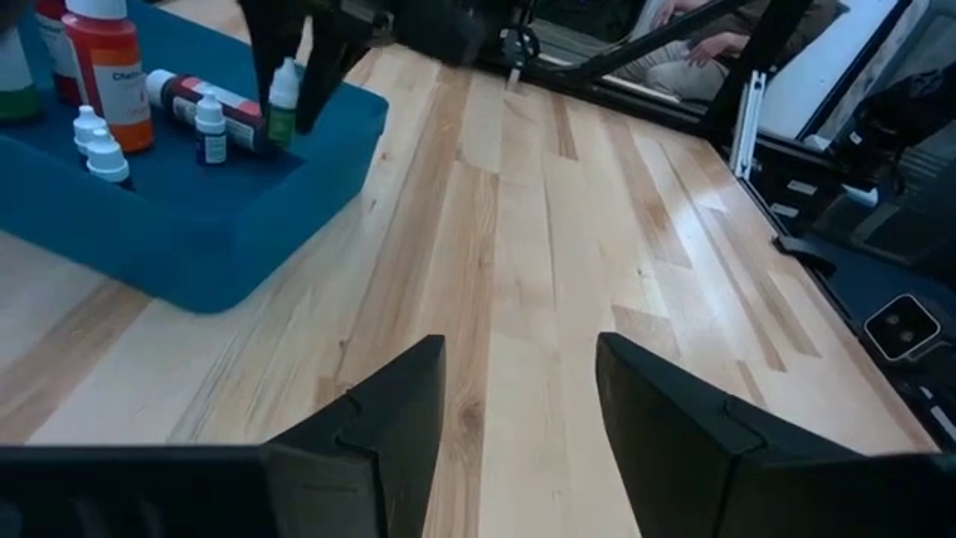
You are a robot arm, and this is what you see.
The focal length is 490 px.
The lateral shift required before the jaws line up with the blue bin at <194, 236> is 13 cm to the left.
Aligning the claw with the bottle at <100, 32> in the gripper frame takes 22 cm to the left and 9 cm up.
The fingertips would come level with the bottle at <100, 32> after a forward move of 20 cm.
